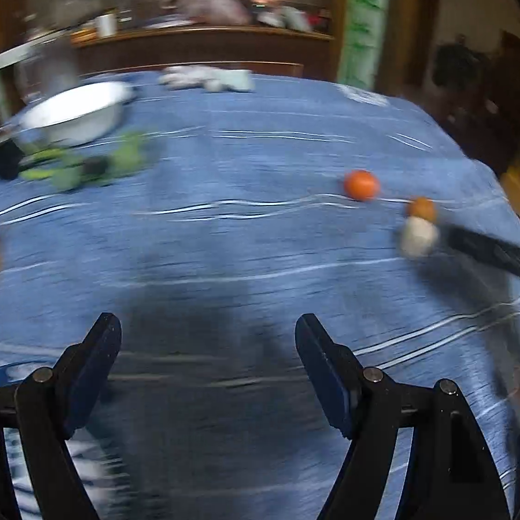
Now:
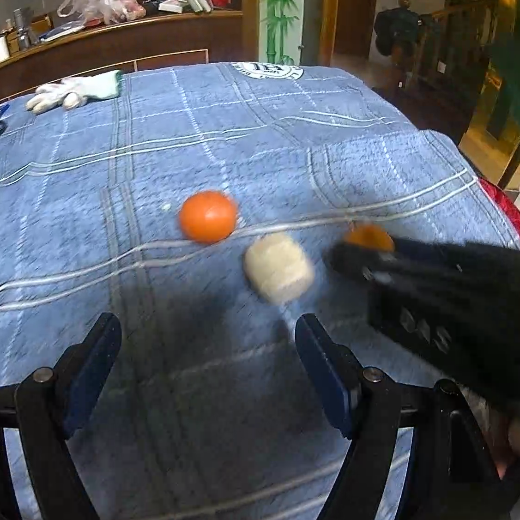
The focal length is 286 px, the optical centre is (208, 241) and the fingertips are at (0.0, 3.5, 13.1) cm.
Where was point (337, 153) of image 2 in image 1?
[420, 164]
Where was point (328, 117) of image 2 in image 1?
[410, 140]
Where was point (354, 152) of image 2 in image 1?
[430, 166]
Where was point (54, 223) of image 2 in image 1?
[248, 170]
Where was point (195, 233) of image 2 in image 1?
[356, 193]
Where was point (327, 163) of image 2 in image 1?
[415, 170]
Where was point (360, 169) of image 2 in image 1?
[434, 177]
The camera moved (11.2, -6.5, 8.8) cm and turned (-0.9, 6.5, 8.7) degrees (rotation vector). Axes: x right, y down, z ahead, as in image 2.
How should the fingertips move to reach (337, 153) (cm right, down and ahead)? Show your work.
In image 1: (420, 164)
Lens distortion: too large to triangulate
Depth by eye ≈ 21.4 cm
Right of the camera ≈ 10.8 cm
Down from the camera ≈ -7.4 cm
From the fingertips = (right, down, depth) - fingertips = (10.8, -7.4, 21.4) - (0.0, 3.5, 13.1) = (10.8, -10.9, 8.3) cm
Between the fingers? no
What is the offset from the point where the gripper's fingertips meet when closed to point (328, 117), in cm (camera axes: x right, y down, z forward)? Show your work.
In image 1: (410, 140)
Lens distortion: too large to triangulate
Depth by eye ≈ 28.3 cm
Right of the camera ≈ 13.6 cm
Down from the camera ≈ -14.1 cm
From the fingertips = (right, down, depth) - fingertips = (13.6, -14.1, 28.3) - (0.0, 3.5, 13.1) = (13.6, -17.6, 15.2) cm
Between the fingers? no
